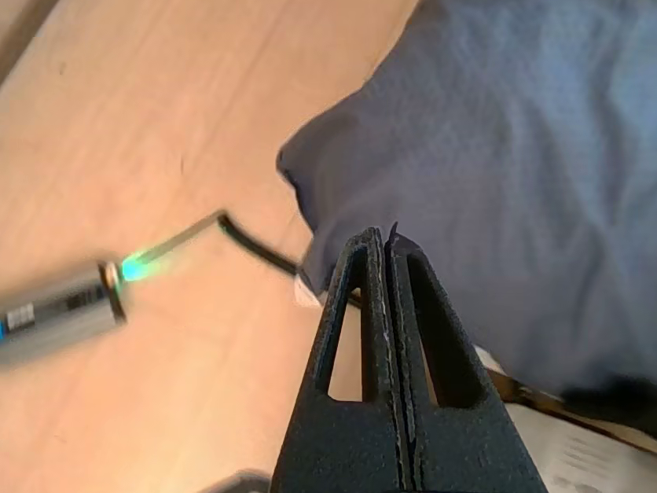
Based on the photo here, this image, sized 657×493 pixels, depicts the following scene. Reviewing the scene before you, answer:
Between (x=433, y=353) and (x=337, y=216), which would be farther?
(x=337, y=216)

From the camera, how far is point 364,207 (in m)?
0.37

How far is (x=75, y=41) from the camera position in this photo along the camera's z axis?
93.3 cm

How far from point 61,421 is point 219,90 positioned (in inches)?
25.10

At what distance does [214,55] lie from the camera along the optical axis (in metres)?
0.94

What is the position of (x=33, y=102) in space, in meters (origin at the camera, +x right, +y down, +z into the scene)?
(-0.528, -0.258, 0.925)

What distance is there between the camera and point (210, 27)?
0.94m

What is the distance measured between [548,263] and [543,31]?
6.02 inches

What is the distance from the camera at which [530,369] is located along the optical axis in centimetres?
42.4

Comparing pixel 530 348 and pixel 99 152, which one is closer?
pixel 530 348

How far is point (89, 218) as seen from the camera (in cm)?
89.6

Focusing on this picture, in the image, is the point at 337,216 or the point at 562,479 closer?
the point at 337,216

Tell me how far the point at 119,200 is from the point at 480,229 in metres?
0.73

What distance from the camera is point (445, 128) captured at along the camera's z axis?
343 millimetres

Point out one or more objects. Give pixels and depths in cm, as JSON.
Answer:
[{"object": "lit connector", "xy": [46, 311], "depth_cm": 85.1}]

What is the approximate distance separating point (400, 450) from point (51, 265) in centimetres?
95.4

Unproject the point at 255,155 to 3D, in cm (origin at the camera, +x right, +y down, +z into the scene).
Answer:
(-12.8, -16.3, 91.5)

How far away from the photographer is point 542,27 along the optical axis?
0.34 metres
